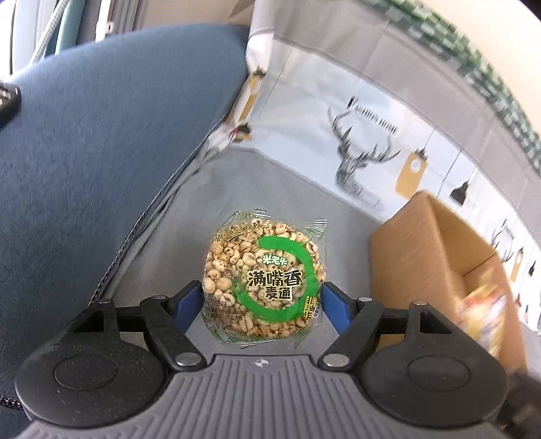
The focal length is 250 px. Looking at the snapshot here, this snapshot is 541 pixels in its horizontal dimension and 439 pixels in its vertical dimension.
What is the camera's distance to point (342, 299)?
0.388 feet

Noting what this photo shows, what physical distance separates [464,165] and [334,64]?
1.370 ft

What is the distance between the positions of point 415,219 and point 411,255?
0.055m

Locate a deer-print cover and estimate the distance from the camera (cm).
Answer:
(365, 159), 51.2 cm

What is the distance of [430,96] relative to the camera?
1.410 feet

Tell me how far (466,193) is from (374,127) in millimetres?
329

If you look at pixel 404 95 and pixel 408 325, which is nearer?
pixel 408 325

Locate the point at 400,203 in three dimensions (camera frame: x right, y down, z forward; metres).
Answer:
(0.317, -0.054, 0.519)

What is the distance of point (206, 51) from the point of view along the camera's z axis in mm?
283

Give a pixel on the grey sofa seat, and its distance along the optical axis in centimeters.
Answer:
[257,182], 38.4 centimeters

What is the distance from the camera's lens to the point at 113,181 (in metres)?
0.150

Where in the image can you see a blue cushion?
(101, 142)

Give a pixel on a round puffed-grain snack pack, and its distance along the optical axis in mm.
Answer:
(263, 280), 140 mm

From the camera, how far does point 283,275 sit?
14.3 centimetres

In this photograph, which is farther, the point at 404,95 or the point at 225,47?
the point at 404,95

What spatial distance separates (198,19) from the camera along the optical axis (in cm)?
54.9

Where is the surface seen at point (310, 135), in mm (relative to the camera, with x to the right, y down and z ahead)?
(98, -188, 493)

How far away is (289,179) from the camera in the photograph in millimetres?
418

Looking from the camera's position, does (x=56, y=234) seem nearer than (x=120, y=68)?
Yes

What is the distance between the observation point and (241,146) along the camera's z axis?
1.409ft

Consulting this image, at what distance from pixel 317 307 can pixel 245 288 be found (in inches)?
1.75
